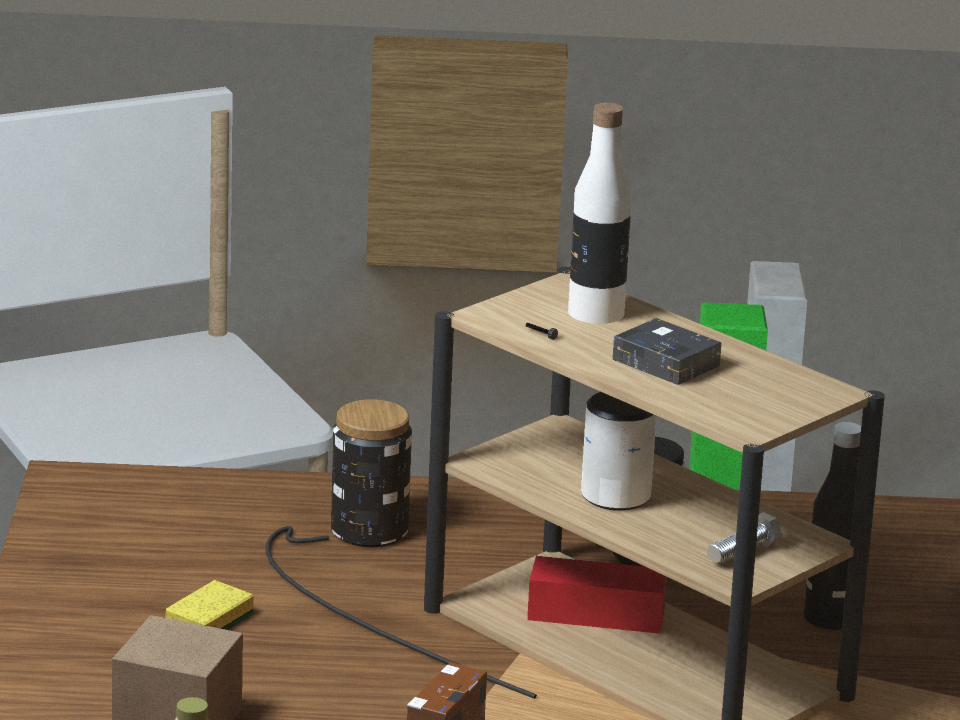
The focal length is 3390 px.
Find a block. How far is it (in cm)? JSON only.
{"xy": [596, 594], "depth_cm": 366.5}
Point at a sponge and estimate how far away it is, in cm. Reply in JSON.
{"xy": [213, 606], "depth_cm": 366.1}
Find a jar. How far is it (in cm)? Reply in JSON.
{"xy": [371, 473], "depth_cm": 381.1}
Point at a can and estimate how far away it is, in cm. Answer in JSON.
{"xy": [617, 453], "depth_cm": 352.8}
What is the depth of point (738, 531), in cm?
334.5
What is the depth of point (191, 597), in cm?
367.7
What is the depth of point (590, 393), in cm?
612.2
